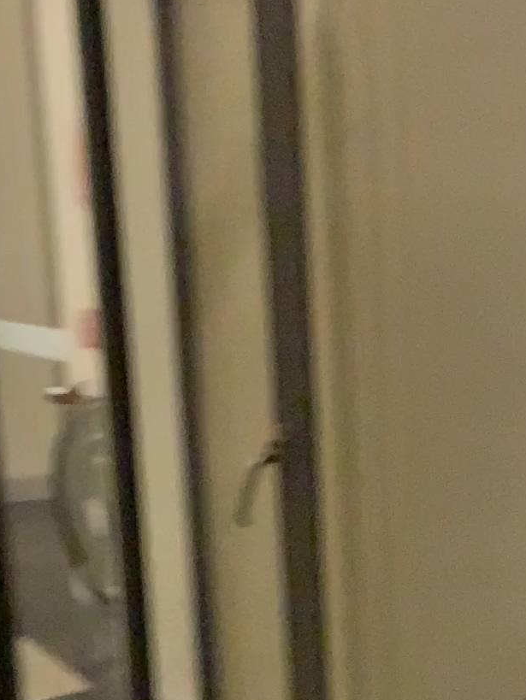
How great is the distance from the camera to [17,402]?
16.1 ft

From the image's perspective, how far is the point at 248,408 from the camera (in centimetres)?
272

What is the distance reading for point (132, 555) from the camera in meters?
2.54

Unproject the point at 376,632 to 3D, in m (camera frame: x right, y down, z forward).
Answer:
(0.22, 0.55, 2.63)

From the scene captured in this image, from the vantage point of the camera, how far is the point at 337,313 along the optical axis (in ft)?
8.39

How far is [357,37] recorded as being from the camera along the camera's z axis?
2.52m

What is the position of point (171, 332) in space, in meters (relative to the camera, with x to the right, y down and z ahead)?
(-0.21, -0.04, 3.19)

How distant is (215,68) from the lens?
2.84m

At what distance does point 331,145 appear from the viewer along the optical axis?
2.55 m

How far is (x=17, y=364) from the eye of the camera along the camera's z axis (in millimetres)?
4876

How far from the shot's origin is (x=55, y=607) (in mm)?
4559

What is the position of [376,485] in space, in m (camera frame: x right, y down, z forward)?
(0.22, 0.26, 2.59)
